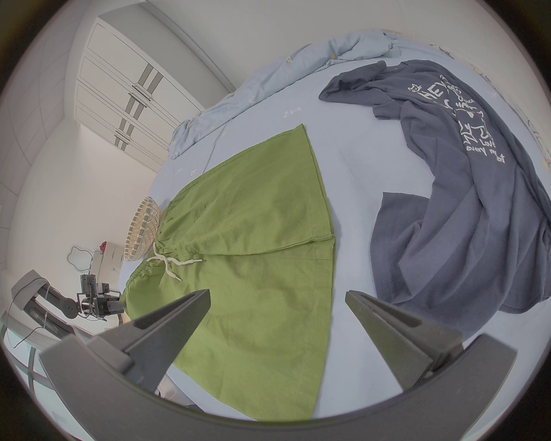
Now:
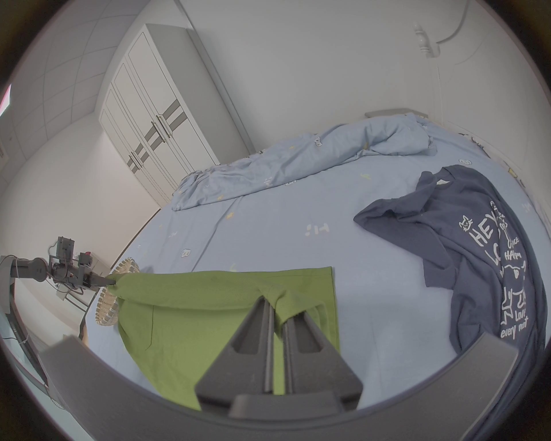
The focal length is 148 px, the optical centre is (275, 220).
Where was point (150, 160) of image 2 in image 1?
[136, 130]
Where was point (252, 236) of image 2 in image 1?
[244, 135]
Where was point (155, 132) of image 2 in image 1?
[134, 101]
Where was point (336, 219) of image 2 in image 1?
[306, 103]
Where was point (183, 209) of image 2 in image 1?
[182, 153]
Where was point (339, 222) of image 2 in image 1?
[308, 104]
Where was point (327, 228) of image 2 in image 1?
[300, 109]
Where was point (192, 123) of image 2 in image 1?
[170, 80]
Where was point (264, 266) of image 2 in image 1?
[256, 144]
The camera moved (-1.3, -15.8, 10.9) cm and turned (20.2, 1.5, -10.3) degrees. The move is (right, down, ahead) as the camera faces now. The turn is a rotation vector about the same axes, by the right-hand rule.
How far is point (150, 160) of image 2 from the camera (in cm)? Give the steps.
Same point in image 1: (136, 130)
Lens distortion: too large to triangulate
Depth ≈ 132.0 cm
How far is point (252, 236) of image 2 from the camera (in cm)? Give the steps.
Same point in image 1: (244, 135)
Lens distortion: too large to triangulate
Depth ≈ 36.6 cm
